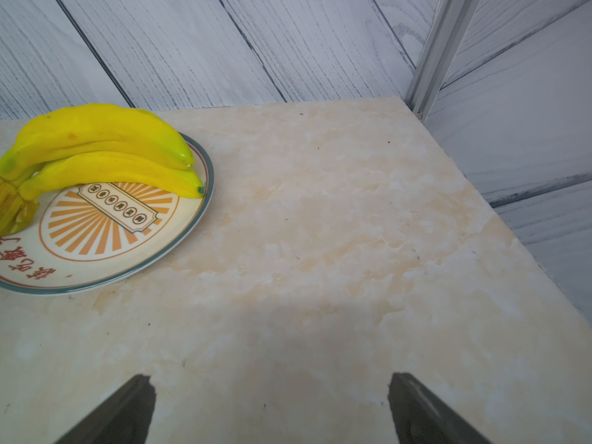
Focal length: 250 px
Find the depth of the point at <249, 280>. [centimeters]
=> The point at <249, 280> sits about 19.0 centimeters away.
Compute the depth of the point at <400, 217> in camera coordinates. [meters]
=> It's roughly 0.244 meters from the lens.
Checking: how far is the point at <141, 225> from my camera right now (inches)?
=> Its depth is about 8.1 inches.
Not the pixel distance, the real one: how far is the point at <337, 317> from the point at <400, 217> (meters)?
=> That's roughly 0.115 meters.
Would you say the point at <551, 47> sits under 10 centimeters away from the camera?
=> No.
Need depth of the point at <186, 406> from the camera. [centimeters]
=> 13.8 centimeters or so.
